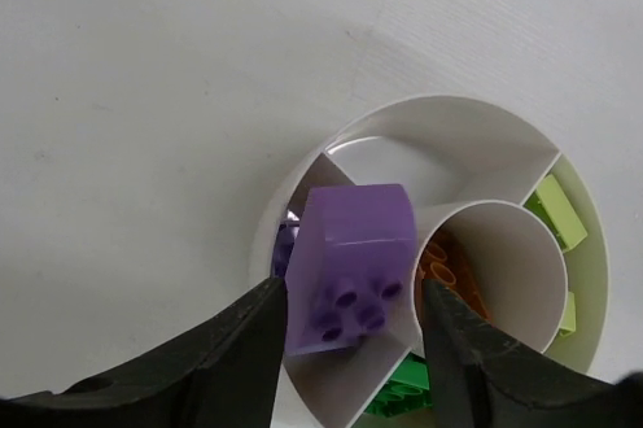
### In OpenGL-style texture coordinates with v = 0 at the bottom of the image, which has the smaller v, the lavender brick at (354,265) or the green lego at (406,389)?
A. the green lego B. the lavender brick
A. the green lego

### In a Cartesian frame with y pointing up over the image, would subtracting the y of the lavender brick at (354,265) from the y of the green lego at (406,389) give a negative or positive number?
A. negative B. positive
A. negative

